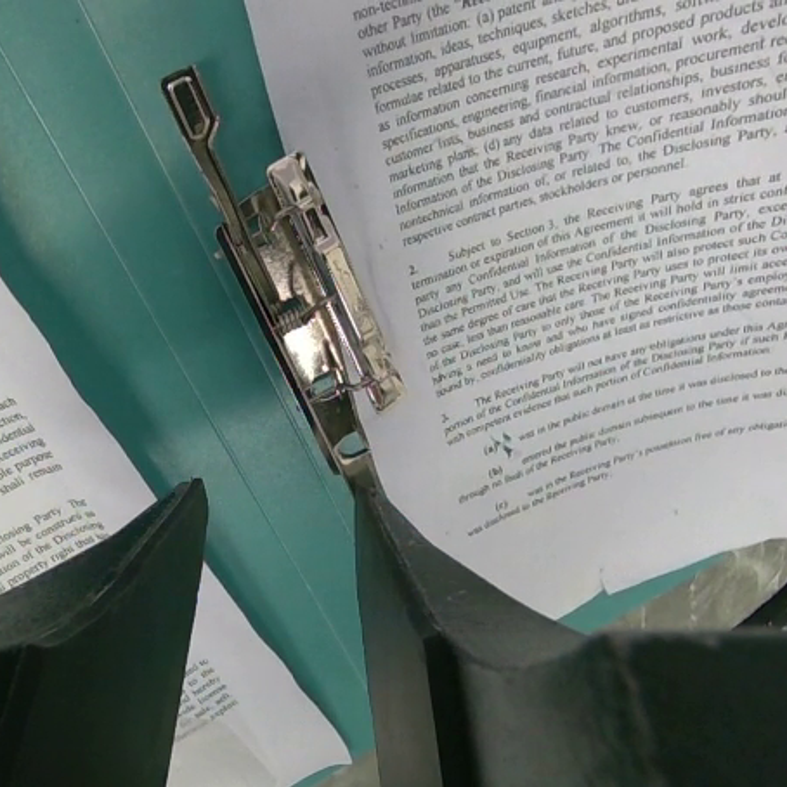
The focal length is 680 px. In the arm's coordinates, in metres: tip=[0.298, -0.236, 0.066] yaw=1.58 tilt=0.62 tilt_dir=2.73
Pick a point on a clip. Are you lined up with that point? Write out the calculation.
Clip: pixel (278, 234)
Going straight down, the gripper lands at: (235, 426)
Gap right in the image ~ 0.010 m
Gap up in the image ~ 0.055 m
Image right, in the arm's axes = (cos(yaw), sin(yaw)) = (cos(1.58), sin(1.58)) = (-0.009, 1.000)
Image up, in the arm's axes = (-sin(yaw), cos(yaw)) = (-1.000, -0.009)
Move = gap right * image right + gap up * image up = 0.010 * (-0.009, 1.000) + 0.055 * (-1.000, -0.009) = (-0.055, 0.010) m
Goal = tip + move = (0.298, -0.236) + (-0.055, 0.010) = (0.243, -0.226) m
Distance to move = sqrt((-0.055)**2 + 0.010**2) = 0.056 m
Lined up (within 0.02 m)? 0.056 >= 0.02, so no
